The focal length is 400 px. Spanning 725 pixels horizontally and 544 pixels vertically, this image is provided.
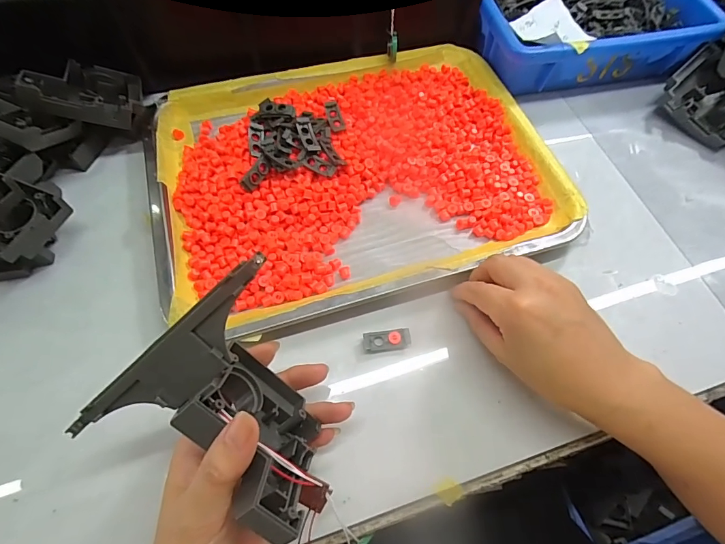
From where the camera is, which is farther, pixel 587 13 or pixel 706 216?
pixel 587 13

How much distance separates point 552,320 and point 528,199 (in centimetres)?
15.3

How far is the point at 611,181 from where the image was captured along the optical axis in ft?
1.253

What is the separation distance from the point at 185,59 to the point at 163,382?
1.249 feet

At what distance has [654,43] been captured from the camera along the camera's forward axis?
410 millimetres

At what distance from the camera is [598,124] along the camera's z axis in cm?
41.7

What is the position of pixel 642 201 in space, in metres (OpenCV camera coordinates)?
(0.265, -0.067, 0.374)

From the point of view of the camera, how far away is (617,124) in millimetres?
418

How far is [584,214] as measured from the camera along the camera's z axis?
1.092ft

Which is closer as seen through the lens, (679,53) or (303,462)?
(303,462)

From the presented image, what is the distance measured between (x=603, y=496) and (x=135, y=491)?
0.773 m

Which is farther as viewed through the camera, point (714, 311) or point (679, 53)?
point (679, 53)

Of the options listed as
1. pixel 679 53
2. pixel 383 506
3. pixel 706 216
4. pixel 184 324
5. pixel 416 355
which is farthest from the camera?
pixel 679 53

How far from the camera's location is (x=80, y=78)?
34.5 cm

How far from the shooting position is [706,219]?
1.206 feet

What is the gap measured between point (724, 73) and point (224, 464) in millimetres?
542

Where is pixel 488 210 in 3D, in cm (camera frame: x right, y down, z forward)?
(11.0, -5.4, 34.4)

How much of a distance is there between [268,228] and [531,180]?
0.240m

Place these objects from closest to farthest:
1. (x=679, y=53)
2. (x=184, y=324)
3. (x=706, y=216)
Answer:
1. (x=184, y=324)
2. (x=706, y=216)
3. (x=679, y=53)

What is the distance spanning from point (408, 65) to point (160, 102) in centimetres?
25.3

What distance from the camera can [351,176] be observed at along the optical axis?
0.348 metres

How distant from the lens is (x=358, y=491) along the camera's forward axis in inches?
10.05

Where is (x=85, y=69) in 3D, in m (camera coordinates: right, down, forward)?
(-0.246, -0.180, 0.352)
